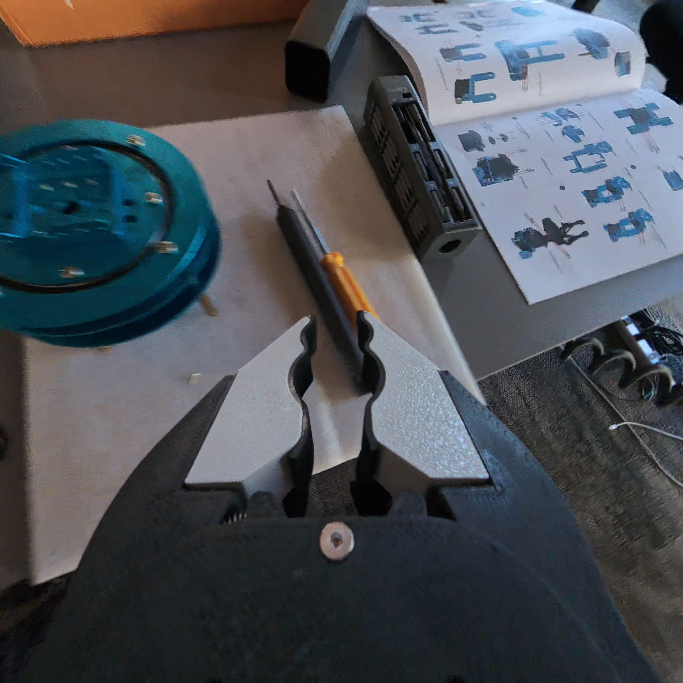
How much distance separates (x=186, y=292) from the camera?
15.3cm

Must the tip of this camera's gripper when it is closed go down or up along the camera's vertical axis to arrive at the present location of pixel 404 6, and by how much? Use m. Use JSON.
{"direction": "up", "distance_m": 0.410}

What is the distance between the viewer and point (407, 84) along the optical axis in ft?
0.837

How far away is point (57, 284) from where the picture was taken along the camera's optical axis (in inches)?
4.95

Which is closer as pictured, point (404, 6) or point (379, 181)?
point (379, 181)

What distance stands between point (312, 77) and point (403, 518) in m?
0.361

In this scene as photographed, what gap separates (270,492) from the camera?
6.9 centimetres

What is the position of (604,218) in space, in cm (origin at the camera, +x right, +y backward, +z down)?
(25.4, -27.7, -11.9)

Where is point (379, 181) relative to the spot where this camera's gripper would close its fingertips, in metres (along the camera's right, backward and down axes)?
(0.037, -0.110, -0.134)

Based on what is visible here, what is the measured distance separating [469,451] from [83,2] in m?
0.457

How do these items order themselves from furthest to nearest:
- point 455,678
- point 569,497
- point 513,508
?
1. point 569,497
2. point 513,508
3. point 455,678

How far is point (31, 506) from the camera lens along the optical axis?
159 mm

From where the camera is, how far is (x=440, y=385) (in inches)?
3.53

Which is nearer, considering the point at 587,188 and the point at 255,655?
the point at 255,655

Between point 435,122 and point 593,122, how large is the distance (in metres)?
0.174

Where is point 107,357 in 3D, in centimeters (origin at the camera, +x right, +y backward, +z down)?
(-15.4, -18.8, 1.0)

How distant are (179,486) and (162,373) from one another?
0.494ft

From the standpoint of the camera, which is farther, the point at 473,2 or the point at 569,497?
the point at 569,497

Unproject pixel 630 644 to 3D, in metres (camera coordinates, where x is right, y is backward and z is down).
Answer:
(0.043, -0.042, 0.045)

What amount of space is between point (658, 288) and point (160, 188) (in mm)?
407

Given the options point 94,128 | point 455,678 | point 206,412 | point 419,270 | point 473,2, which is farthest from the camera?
point 473,2

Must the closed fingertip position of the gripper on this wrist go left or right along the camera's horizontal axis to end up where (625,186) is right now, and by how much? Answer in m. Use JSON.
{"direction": "right", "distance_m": 0.286}

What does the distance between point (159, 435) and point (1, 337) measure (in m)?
0.125

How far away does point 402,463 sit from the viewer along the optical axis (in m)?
0.067

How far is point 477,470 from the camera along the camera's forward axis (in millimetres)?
66

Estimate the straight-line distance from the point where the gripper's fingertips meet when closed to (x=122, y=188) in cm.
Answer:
12.6

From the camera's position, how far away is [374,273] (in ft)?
0.760
